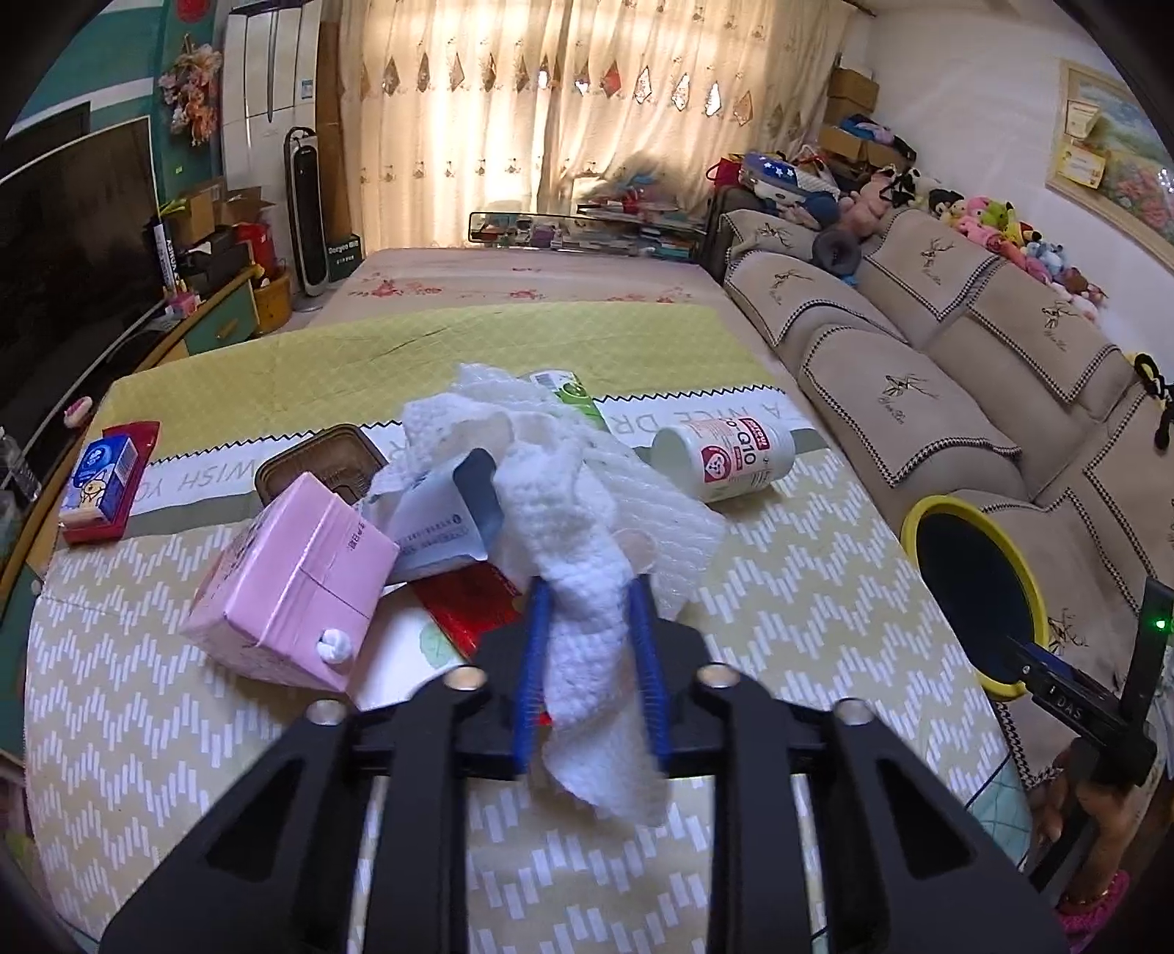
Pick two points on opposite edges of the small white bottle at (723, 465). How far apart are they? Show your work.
Physical size ~ 4.3 cm
Edge pixels: (716, 419), (729, 496)
Apparent size = sqrt((729 - 716)**2 + (496 - 419)**2) = 78 px
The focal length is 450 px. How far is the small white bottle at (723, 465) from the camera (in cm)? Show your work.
Distance = focal length * physical size / apparent size = 450 * 4.3 / 78 = 24.8 cm
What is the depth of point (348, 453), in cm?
22.8
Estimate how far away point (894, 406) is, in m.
0.94
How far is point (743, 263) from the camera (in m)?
1.71
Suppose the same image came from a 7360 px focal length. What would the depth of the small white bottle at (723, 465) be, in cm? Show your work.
Distance = focal length * physical size / apparent size = 7360 * 4.3 / 78 = 405.7 cm
